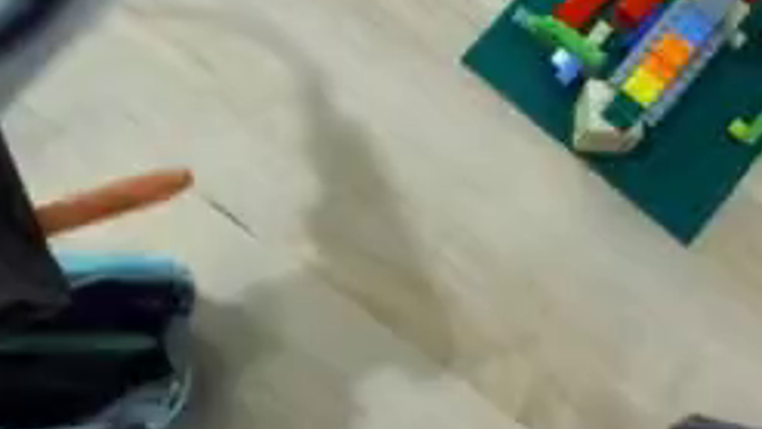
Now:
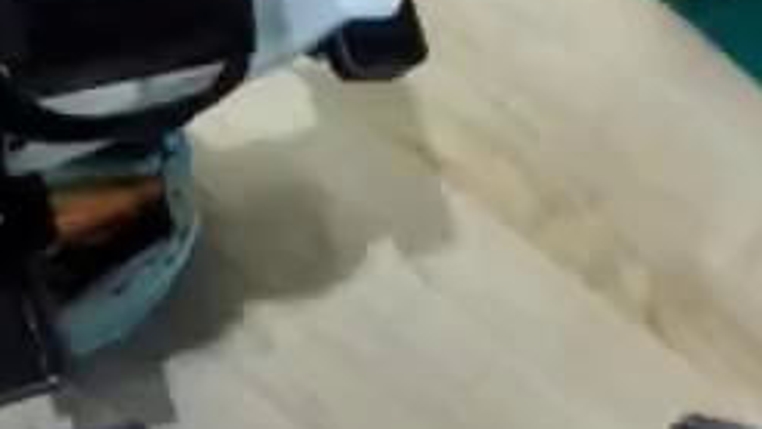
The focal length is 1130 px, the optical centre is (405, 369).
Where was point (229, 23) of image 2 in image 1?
moved
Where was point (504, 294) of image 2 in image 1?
out of view
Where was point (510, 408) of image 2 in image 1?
out of view
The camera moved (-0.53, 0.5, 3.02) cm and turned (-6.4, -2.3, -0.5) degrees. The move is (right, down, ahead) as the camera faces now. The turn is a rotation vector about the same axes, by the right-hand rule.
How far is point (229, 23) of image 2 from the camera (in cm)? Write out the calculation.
Match in image 1: it moved, so can't triangulate
Depth by eye ≈ 27.0 cm
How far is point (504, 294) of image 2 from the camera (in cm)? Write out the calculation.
Match in image 1: out of view, so can't triangulate
Depth by eye ≈ 54.3 cm
